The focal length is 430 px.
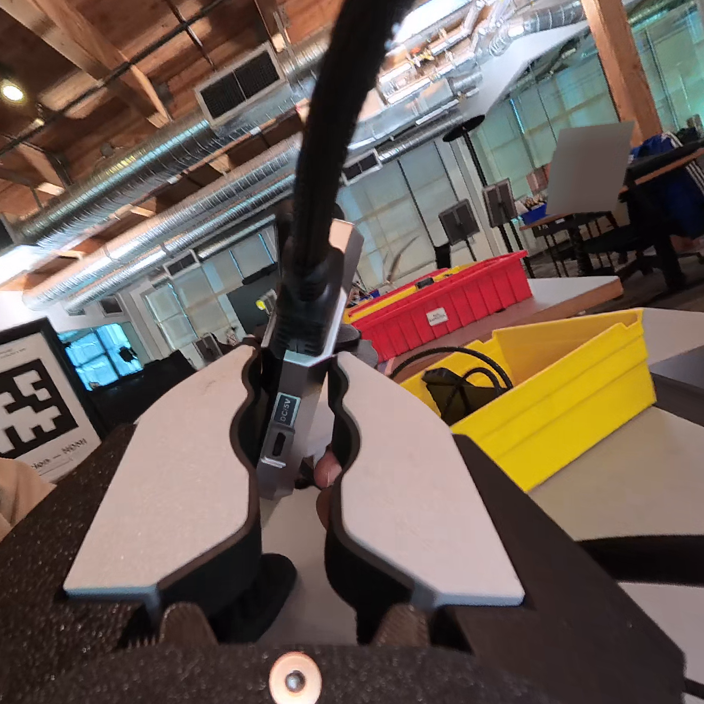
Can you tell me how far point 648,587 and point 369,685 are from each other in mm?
321

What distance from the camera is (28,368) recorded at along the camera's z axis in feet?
2.380

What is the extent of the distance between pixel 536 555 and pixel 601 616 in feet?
0.036

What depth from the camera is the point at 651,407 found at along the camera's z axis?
50.0 centimetres

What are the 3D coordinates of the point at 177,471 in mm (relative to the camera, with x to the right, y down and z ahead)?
(-34, 23, 77)

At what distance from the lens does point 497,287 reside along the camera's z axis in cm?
102.5

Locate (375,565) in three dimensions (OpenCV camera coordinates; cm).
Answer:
(0.3, 3.4, 6.6)

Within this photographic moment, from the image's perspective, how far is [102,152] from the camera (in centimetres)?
401.4

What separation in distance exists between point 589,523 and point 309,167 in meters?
0.385

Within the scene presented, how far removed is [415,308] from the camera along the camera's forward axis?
3.347 feet

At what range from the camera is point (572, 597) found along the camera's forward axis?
0.066 meters

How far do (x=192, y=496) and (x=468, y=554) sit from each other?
0.047m

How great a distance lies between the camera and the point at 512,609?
0.206ft

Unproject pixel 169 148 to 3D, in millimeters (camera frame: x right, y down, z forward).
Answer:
(-1555, -1696, 3539)

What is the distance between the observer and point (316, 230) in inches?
3.36

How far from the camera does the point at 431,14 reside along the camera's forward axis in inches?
143.67

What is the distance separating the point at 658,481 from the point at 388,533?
1.308 ft
